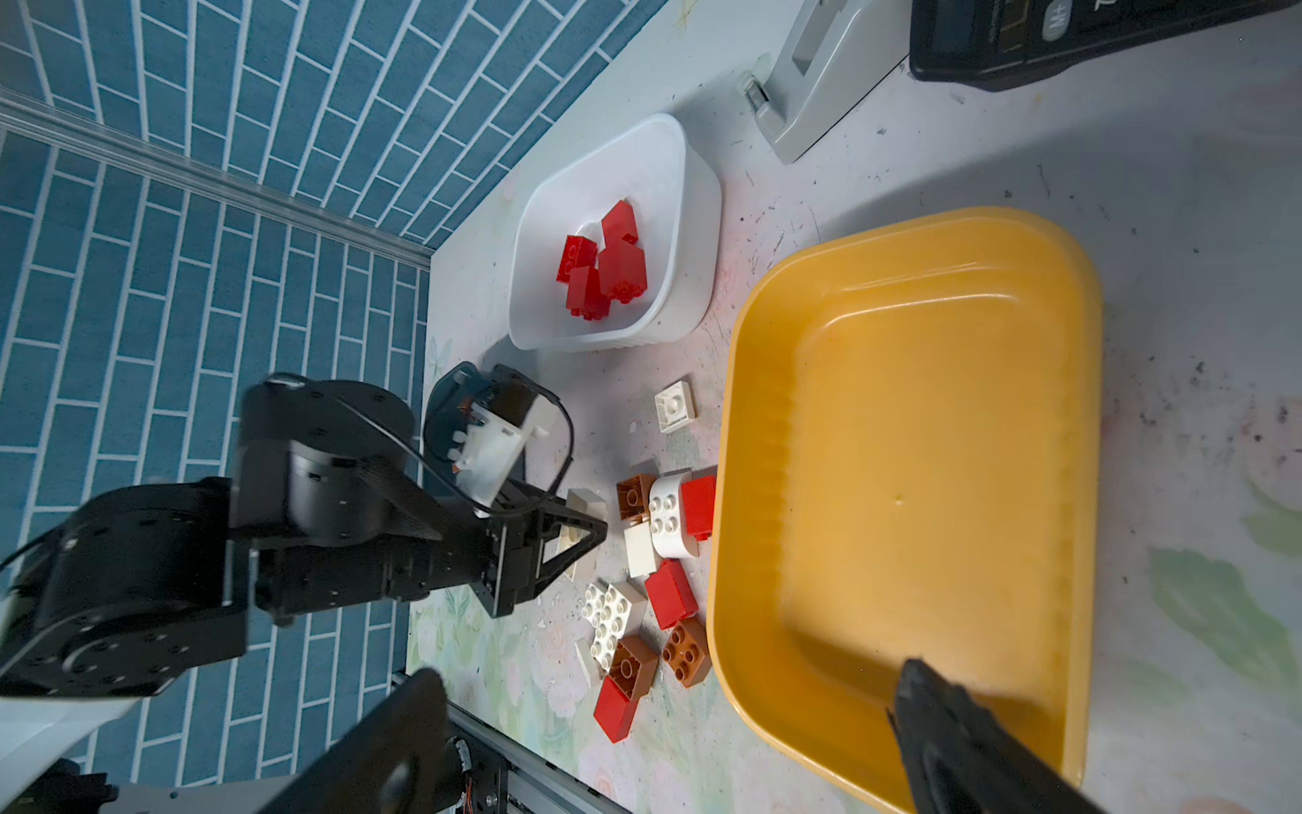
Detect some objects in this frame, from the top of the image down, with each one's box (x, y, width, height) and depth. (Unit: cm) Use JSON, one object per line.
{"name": "grey plastic stand", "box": [743, 0, 168, 163], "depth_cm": 27.9}
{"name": "white plastic container", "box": [509, 114, 213, 237], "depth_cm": 44.5}
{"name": "red toy brick", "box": [601, 200, 38, 48], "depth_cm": 44.8}
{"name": "yellow plastic tray", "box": [708, 208, 393, 603], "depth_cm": 26.2}
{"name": "red toy brick", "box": [557, 235, 41, 49], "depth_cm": 47.8}
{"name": "red toy brick", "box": [597, 239, 51, 65], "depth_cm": 41.6}
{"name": "red toy brick", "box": [566, 266, 44, 55], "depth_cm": 45.3}
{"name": "white toy brick", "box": [654, 380, 42, 53], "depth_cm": 38.5}
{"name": "white toy brick", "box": [648, 472, 51, 86], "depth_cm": 36.0}
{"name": "red toy brick", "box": [680, 476, 36, 65], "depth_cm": 34.8}
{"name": "red toy brick", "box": [645, 559, 53, 71], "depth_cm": 35.8}
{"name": "white toy brick", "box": [603, 581, 45, 59], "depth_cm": 38.4}
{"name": "brown toy brick", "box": [662, 617, 49, 70], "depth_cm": 33.0}
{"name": "brown toy brick", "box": [609, 634, 48, 67], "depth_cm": 37.0}
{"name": "red toy brick", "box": [594, 676, 44, 67], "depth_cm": 38.6}

